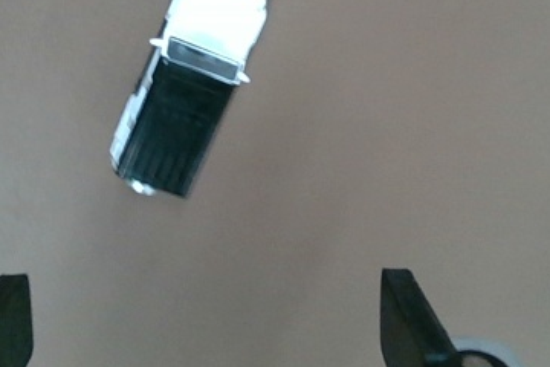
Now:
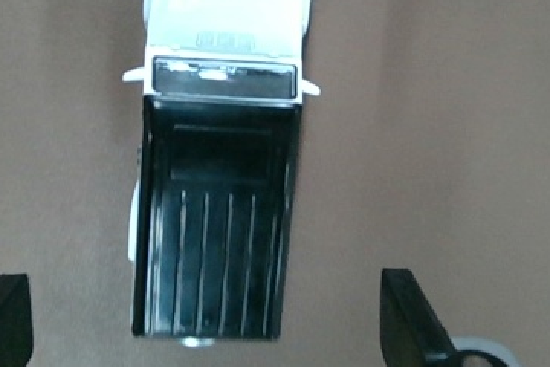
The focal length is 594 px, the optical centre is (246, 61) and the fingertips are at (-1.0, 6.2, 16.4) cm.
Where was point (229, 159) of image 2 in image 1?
[192, 100]
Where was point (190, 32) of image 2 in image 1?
[193, 31]
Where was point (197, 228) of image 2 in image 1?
[164, 128]
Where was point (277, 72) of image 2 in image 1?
[231, 64]
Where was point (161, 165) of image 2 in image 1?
[156, 91]
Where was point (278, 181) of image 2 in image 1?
[217, 118]
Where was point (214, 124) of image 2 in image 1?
[191, 81]
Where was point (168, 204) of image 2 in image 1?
[152, 111]
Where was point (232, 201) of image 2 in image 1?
[188, 121]
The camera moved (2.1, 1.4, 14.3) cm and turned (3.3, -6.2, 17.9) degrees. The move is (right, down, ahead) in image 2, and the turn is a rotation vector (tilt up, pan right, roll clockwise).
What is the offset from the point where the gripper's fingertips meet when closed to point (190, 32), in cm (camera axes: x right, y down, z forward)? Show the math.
Match in image 1: (193, 31)
Lens distortion: small
With the camera's turn undone = (193, 31) rotated by (-3.3, 6.2, -17.9) degrees = (255, 72)
Shift in x = 255 − 190 = 65 px
Pixels from centre = 255 − 246 = 9 px
Depth = (focal length × move right − pixels from centre × move ahead) ÷ shift = (594 × 2.1 − 9 × 14.3) ÷ 65 = (1247.4 − 128.7) ÷ 65 = 1118.7 ÷ 65 = 17.2 cm
Right of the camera = (x − centre x) × depth ÷ focal length = (190 − 246) × 17.2 ÷ 594 = -1.6 cm
Down from the camera = (y − centre y) × depth ÷ focal length = (32 − 61) × 17.2 ÷ 594 = -0.8 cm
From the fingertips = (right, down, depth) − fingertips = (-1.6, -0.8, 17.2) − (-1.0, 6.2, 16.4) = (-0.6, -7.0, 0.8) cm
Is that point where the fingertips would close? no
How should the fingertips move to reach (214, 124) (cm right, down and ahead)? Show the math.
Match in image 1: (191, 81)
Lens distortion: small
With the camera's turn undone = (191, 81) rotated by (-3.3, 6.2, -17.9) degrees = (268, 121)
Shift in x = 268 − 214 = 54 px
Pixels from centre = 268 − 246 = 22 px
Depth = (focal length × move right − pixels from centre × move ahead) ÷ shift = (594 × 2.1 − 22 × 14.3) ÷ 54 = (1247.4 − 314.6) ÷ 54 = 932.8 ÷ 54 = 17.3 cm
Right of the camera = (x − centre x) × depth ÷ focal length = (214 − 246) × 17.3 ÷ 594 = -0.9 cm
Down from the camera = (y − centre y) × depth ÷ focal length = (124 − 61) × 17.3 ÷ 594 = 1.8 cm
From the fingertips = (right, down, depth) − fingertips = (-0.9, 1.8, 17.3) − (-1.0, 6.2, 16.4) = (0.1, -4.4, 0.9) cm
Is that point where the fingertips would close? no
